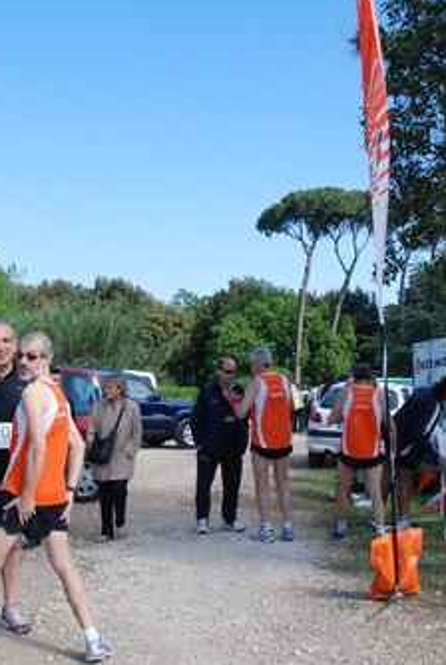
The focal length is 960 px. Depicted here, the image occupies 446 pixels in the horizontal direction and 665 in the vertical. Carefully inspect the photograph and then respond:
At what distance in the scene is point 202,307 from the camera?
6366cm

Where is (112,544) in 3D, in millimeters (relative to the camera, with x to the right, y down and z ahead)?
(-1012, 1939, 8970)

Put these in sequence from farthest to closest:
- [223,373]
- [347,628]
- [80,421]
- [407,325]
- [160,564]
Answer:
[407,325] → [80,421] → [223,373] → [160,564] → [347,628]

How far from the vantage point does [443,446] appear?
8.88 metres

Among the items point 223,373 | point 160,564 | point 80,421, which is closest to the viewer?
point 160,564

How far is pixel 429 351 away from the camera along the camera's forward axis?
24206 mm

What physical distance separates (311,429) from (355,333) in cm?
3830

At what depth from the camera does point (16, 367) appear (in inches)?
229

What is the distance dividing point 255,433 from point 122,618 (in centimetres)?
299

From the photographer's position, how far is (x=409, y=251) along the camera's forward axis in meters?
8.74

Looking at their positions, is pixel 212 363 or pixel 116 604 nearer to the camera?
pixel 116 604

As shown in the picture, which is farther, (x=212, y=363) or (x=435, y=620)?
(x=212, y=363)

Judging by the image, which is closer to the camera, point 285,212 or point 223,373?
point 223,373

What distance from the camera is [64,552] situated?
524cm

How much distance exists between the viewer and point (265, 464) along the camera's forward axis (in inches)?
357

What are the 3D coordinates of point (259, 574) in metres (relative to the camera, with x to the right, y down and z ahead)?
(0.29, 1.89, 7.66)

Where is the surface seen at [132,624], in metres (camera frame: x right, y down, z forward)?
(-0.57, 1.83, 6.17)

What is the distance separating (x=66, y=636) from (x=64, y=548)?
3.01ft

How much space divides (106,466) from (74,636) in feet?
10.3

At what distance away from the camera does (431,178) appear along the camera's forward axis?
839cm

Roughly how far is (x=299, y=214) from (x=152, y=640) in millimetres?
46746

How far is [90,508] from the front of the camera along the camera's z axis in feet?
36.8

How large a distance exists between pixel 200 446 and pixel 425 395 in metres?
2.26
